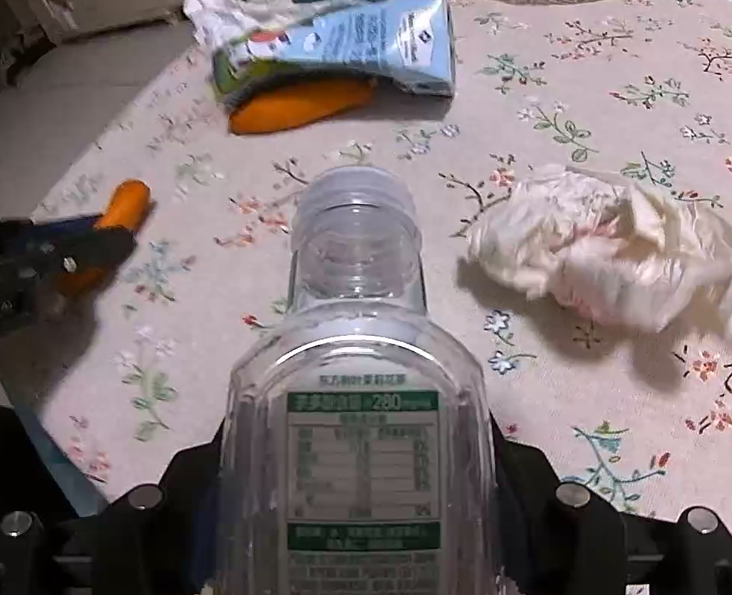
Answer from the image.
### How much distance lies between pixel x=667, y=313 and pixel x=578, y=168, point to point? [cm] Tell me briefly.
Approximately 9.3 cm.

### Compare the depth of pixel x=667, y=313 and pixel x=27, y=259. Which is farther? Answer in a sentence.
Pixel x=27, y=259 lies farther out.

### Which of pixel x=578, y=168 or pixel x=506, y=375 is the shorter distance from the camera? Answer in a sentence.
Pixel x=506, y=375 sits closer.

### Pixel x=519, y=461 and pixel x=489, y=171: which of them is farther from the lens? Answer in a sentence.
That's pixel x=489, y=171.

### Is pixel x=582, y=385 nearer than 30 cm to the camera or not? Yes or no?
yes

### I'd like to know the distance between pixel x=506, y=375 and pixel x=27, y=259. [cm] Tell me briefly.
17.6 cm

